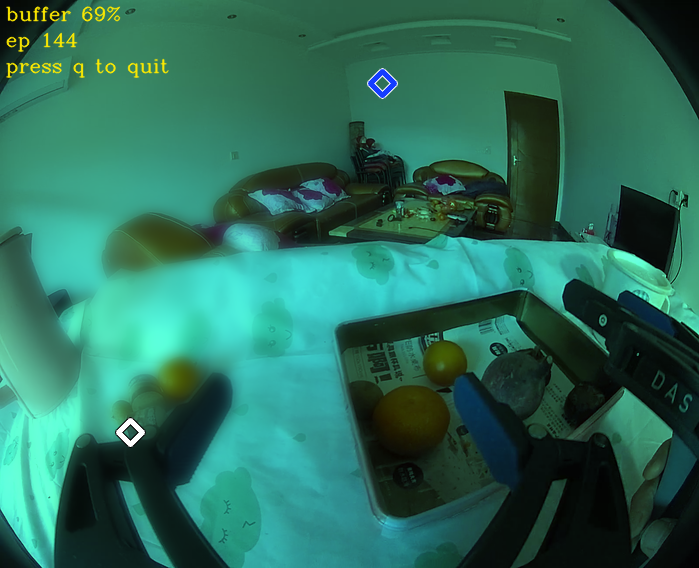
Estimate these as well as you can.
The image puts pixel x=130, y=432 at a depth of 131mm.
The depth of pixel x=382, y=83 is 3342mm.
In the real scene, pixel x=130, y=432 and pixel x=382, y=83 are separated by 4953mm, point to point.
